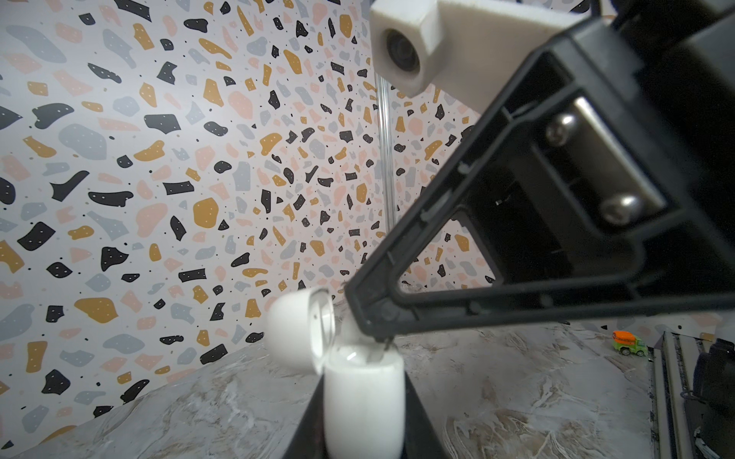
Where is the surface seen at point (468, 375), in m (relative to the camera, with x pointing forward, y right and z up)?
(0.497, 0.205, -0.239)

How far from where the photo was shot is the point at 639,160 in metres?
0.06

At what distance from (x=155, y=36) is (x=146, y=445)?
695 mm

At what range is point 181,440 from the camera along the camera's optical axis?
16.45 inches

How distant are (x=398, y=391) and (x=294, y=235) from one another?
0.73 m

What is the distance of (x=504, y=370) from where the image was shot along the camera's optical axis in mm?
497

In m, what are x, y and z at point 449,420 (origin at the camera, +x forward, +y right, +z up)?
(0.406, 0.138, -0.262)

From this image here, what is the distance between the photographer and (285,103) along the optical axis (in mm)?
704

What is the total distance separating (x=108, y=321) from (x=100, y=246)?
13.7 cm

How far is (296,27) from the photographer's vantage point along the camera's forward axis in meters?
0.71

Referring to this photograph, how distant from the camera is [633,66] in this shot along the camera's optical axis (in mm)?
61

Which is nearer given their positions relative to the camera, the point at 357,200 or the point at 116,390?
the point at 116,390

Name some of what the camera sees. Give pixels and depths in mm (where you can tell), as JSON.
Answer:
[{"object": "white charging case", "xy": [364, 397]}, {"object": "toy truck", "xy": [629, 343], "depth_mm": 506}]

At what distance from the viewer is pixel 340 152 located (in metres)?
0.85

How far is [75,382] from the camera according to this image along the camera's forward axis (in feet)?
1.56

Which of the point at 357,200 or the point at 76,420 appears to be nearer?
the point at 76,420

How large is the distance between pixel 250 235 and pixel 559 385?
723 mm
